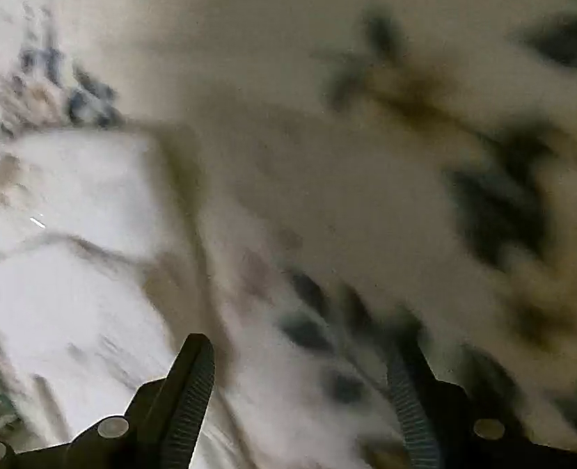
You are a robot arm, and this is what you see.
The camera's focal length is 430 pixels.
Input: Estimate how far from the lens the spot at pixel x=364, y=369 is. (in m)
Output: 0.188 m
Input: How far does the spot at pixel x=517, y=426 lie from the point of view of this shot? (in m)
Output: 0.150 m
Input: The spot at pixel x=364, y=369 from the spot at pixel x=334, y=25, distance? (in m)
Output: 0.148 m
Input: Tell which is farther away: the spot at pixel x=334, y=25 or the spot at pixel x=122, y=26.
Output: The spot at pixel x=122, y=26
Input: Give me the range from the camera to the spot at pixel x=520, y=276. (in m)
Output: 0.135 m
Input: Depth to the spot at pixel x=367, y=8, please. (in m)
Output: 0.137 m
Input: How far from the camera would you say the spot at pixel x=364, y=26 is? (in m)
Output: 0.140 m
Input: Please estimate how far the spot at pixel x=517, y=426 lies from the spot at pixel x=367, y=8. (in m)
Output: 0.178 m
